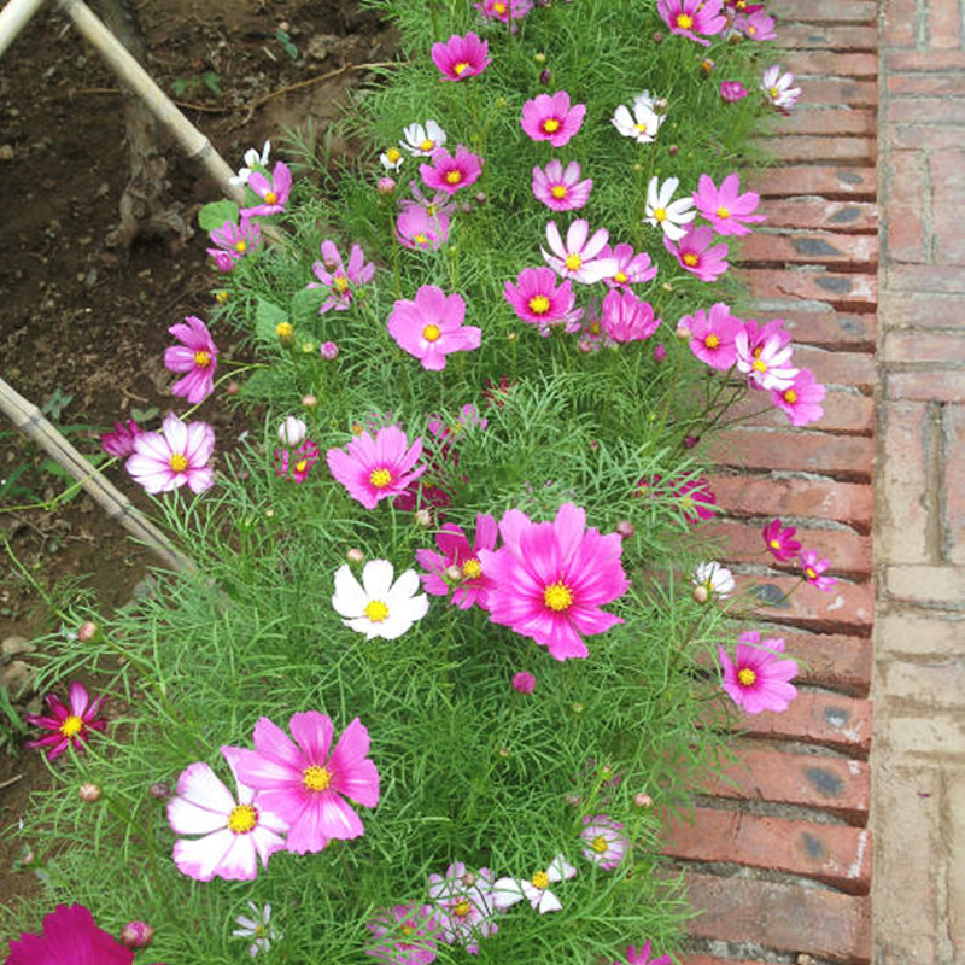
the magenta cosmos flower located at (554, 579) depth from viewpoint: 1022 mm
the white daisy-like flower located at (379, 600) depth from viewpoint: 1040 mm
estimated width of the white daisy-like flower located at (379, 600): 60 mm
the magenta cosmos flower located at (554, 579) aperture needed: 95 mm
